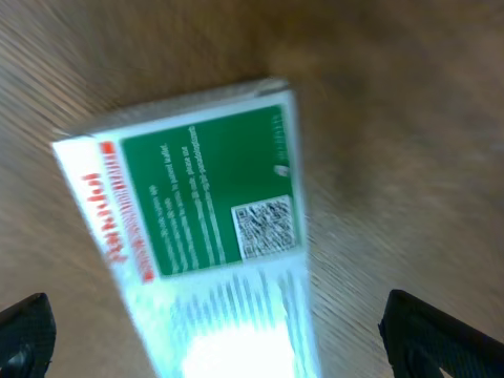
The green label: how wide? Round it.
About 3 cm

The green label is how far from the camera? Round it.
About 7 cm

